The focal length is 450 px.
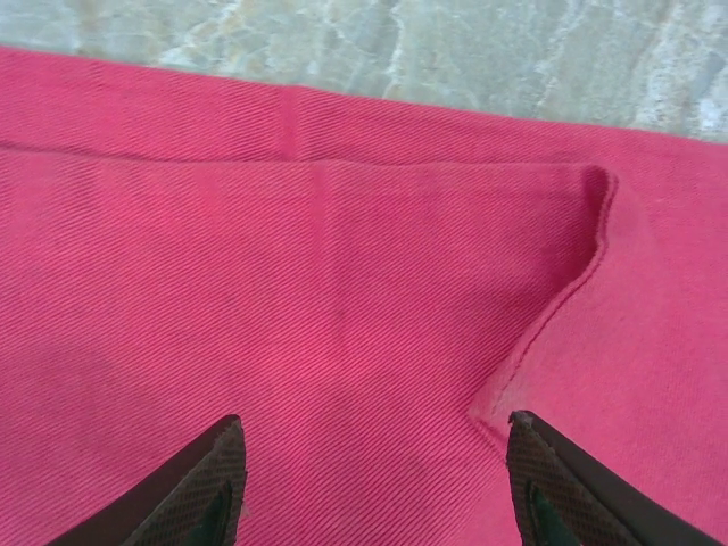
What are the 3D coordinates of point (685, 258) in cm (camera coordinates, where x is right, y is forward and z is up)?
(13.8, 19.3, 0.7)

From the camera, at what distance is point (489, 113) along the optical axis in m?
0.186

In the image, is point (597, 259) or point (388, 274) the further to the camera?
point (388, 274)

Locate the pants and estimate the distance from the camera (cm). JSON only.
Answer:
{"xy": [284, 284], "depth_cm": 16.1}

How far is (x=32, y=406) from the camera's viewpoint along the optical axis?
0.465 ft

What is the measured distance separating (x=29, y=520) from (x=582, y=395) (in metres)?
0.194

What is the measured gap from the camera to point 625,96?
19.9 centimetres

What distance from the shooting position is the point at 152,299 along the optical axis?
152 mm

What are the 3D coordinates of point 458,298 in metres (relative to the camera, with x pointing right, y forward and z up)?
(0.035, 0.172, -0.009)

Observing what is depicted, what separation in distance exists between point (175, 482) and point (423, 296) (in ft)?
0.388

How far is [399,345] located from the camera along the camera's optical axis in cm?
16.6

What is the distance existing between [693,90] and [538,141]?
8.8 centimetres

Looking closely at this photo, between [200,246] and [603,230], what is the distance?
0.146 meters

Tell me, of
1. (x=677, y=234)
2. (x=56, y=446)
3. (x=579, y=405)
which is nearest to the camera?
(x=56, y=446)

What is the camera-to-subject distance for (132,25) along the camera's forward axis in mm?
164

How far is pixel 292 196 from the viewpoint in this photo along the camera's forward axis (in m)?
0.166

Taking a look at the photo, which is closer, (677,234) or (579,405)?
(579,405)

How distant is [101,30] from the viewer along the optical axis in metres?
0.162

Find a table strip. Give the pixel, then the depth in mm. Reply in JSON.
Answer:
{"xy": [398, 46], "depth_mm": 182}
